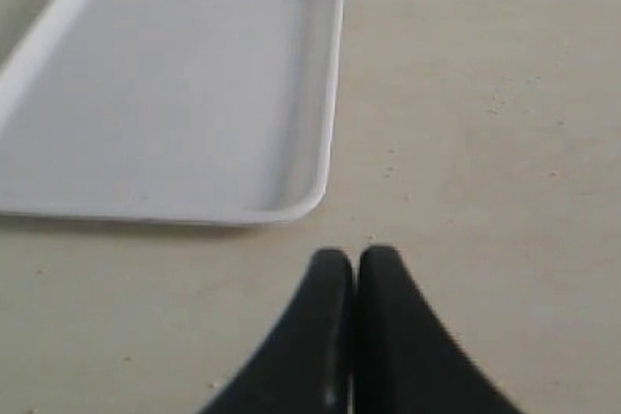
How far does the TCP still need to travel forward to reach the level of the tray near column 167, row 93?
0.330m.
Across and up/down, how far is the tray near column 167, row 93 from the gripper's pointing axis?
0.110m left, 0.087m down.
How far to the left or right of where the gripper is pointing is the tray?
0.110m left.
